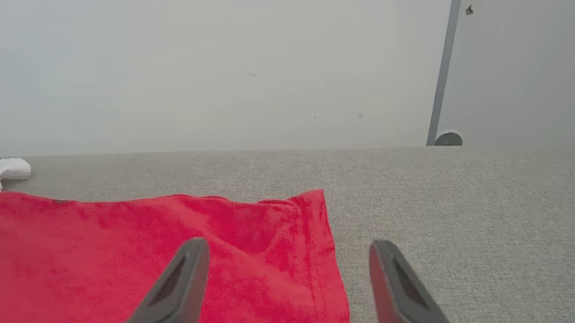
How far back from the lens is the pale wall located at 168,49? In centimeters, please.
Answer:
55cm
Work out how far the garment located at 3,272 is from the camera's viewpoint. In centimeters, please.
Answer:
25cm
What depth would a depth sensor at the camera report for the spot at pixel 387,90? In centimeters, please.
Answer:
57cm
Please determine how far apart the pale wall located at 168,49 and the spot at pixel 342,211 are. In centimeters, please.
Answer:
36cm
What's the distance from my viewpoint to the spot at pixel 21,32? In centimeters, please.
Answer:
54cm
In this image, which is closer: the spot at pixel 382,220 or the spot at pixel 485,306?
Answer:
the spot at pixel 485,306
